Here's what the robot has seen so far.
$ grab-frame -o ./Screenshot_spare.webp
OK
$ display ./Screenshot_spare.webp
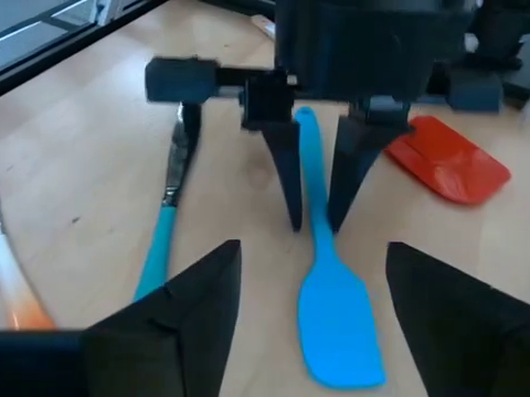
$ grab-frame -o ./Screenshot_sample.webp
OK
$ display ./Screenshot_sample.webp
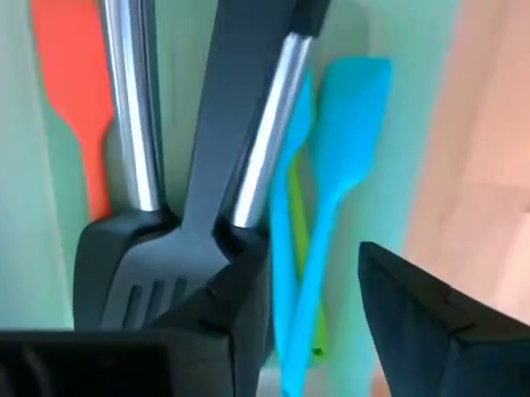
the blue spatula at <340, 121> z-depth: 16.5 cm
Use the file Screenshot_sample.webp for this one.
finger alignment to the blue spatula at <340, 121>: 1.5 cm to the right and 3.0 cm up
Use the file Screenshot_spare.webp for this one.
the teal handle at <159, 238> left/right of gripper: Left
